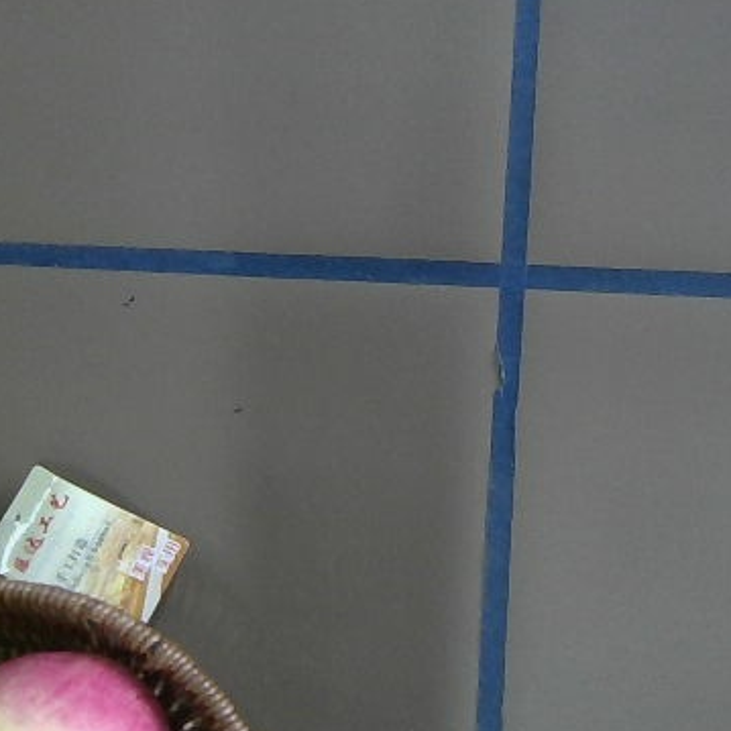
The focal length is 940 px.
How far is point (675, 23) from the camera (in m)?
0.383
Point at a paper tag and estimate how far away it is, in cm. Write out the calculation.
Position in the image: (60, 534)
Opposite edges: (6, 513), (163, 590)
Size in the image = sqrt((163 - 6)^2 + (590 - 513)^2) = 175 px
Actual size: about 7.1 cm
Depth = focal length * actual size / size in the image = 940 * 7.1 / 175 = 38.1 cm
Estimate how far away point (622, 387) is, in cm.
37.4
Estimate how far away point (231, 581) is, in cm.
38.2
